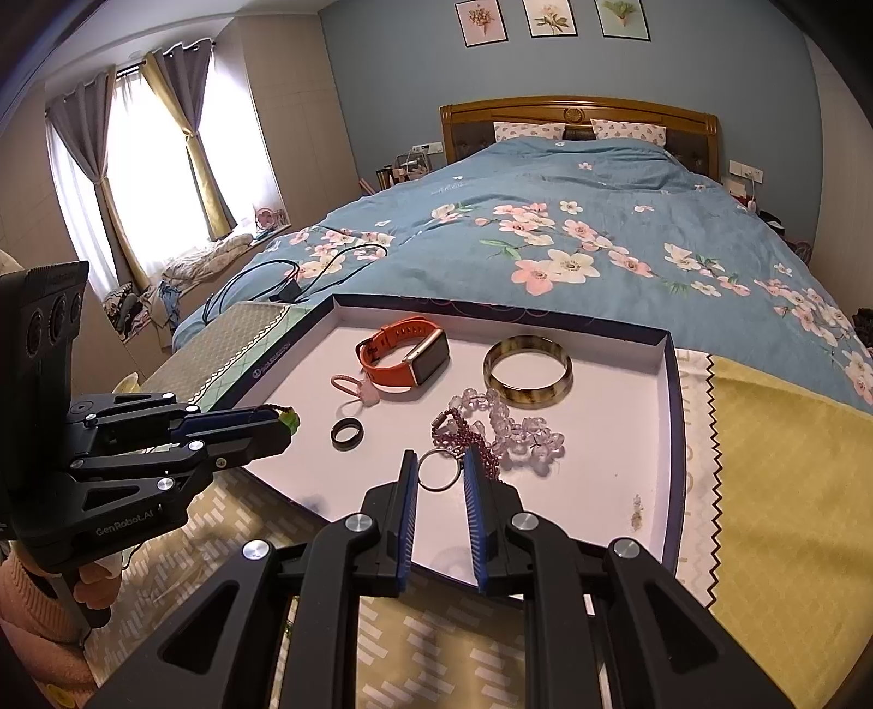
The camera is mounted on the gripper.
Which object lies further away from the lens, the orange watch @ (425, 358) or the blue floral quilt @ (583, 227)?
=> blue floral quilt
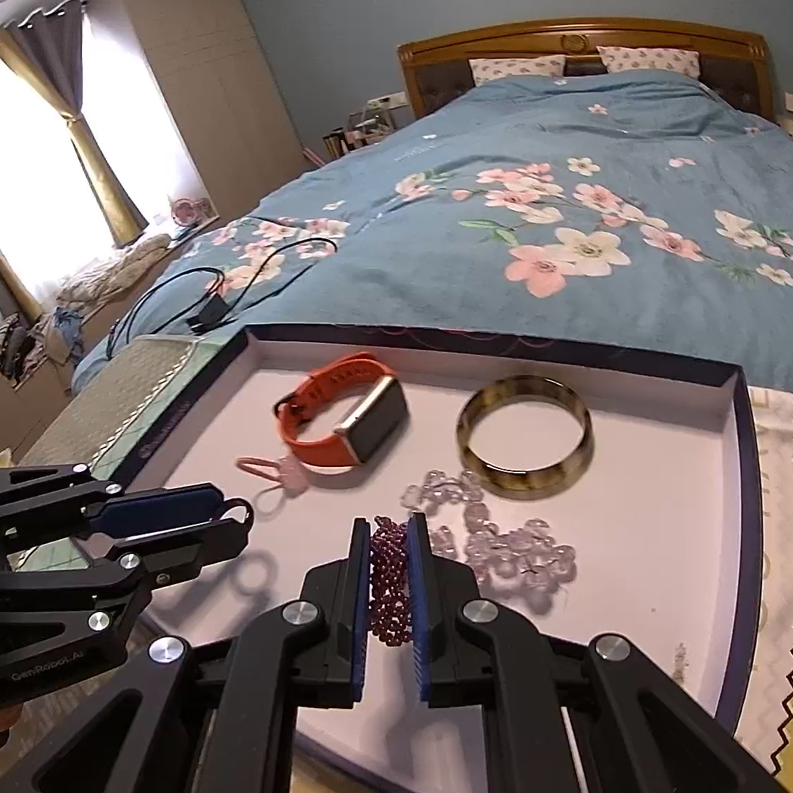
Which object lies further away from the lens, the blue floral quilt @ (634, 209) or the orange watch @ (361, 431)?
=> blue floral quilt
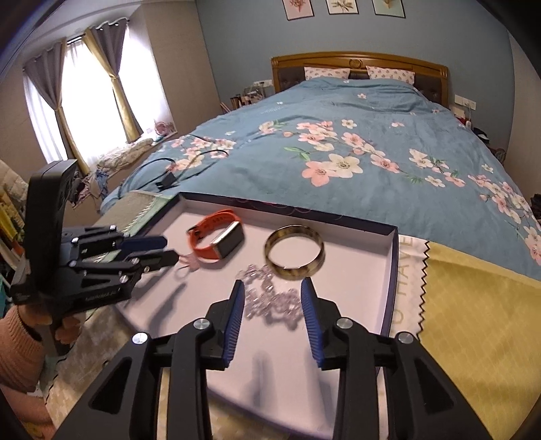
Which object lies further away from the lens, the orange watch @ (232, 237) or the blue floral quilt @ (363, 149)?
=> blue floral quilt
